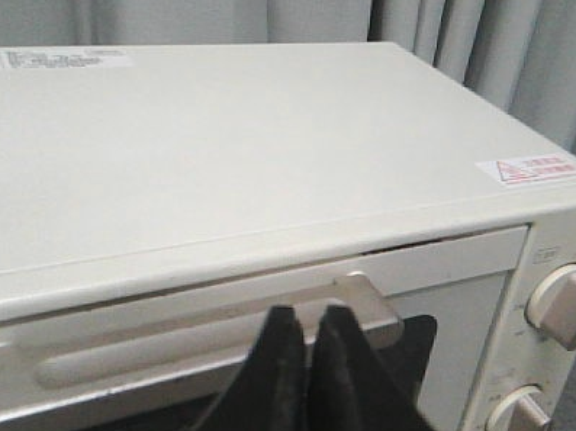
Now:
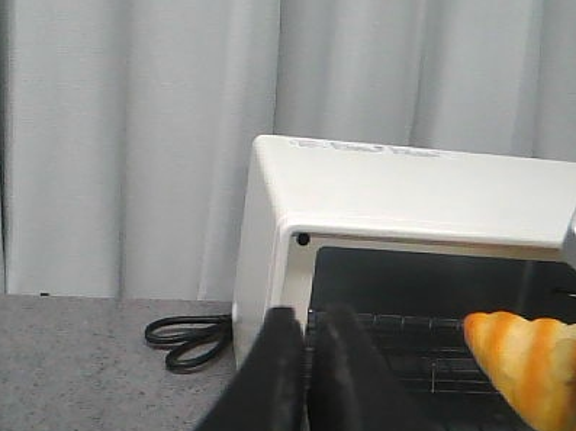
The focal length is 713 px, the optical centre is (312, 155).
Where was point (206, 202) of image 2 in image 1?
out of view
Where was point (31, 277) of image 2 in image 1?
out of view
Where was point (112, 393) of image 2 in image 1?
out of view
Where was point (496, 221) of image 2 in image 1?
[156, 230]
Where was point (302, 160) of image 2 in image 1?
out of view
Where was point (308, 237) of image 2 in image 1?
out of view
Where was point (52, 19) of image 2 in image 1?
out of view
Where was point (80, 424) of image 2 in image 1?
out of view
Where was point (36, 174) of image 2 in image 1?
out of view
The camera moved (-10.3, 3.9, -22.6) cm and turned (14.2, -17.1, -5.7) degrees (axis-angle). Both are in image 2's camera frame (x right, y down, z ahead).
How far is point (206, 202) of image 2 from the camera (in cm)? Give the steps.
Same point in image 1: out of view, so can't triangulate
Depth by eye ~ 71.1 cm
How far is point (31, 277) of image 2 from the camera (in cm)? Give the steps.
Same point in image 1: out of view, so can't triangulate
Depth by eye ~ 69.1 cm
